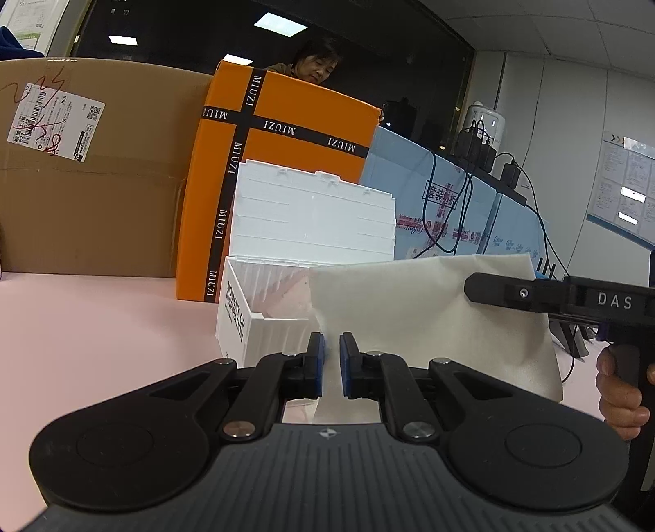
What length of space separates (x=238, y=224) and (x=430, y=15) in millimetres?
3034

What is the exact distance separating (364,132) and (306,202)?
0.117 meters

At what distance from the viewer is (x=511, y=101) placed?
217.0 cm

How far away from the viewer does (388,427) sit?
0.062 meters

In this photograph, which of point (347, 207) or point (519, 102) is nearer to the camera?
point (347, 207)

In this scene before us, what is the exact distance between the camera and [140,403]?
0.061 metres

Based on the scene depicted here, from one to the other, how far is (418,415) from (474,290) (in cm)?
12.1

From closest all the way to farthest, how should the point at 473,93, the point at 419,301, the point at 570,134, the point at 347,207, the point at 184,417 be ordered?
the point at 184,417, the point at 419,301, the point at 347,207, the point at 570,134, the point at 473,93

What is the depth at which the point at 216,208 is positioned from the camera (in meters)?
0.323

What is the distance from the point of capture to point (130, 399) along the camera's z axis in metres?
0.061

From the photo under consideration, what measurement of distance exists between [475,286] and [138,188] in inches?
14.54

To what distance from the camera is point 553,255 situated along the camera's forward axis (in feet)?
6.451

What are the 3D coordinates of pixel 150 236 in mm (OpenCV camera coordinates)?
(-232, -41, 352)

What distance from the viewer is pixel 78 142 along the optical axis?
0.815 ft

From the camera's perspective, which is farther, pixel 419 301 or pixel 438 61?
pixel 438 61

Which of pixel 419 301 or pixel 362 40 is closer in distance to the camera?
pixel 419 301

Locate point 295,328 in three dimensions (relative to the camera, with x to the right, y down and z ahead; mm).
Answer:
(-23, 43, 214)

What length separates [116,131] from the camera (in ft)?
0.891

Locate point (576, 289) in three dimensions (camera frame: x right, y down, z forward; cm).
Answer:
(12.4, 1.1, 11.6)

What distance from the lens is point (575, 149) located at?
1.741 m

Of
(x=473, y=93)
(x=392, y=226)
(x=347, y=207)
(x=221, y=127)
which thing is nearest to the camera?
(x=221, y=127)

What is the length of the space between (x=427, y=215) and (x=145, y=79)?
1.701 feet

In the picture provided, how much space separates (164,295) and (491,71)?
3294 millimetres
